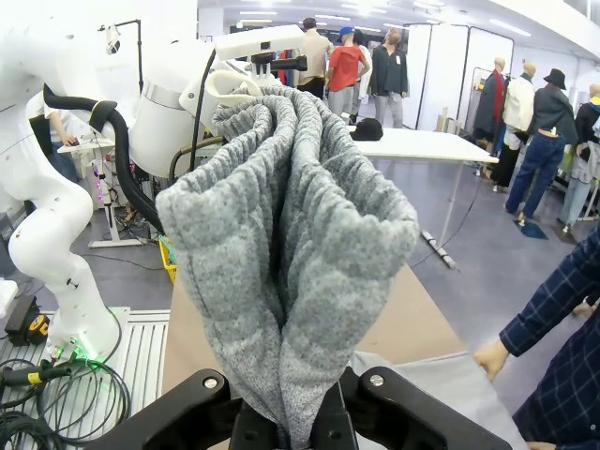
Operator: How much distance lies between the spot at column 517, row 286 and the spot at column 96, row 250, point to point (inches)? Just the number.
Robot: 124.6
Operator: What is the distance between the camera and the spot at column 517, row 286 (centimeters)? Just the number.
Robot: 214.6
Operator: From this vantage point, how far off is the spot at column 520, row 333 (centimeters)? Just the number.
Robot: 53.7
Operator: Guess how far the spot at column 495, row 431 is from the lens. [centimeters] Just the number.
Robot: 44.5
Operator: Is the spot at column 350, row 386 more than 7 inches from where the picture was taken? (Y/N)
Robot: N
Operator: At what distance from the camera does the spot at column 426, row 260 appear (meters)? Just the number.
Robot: 2.416
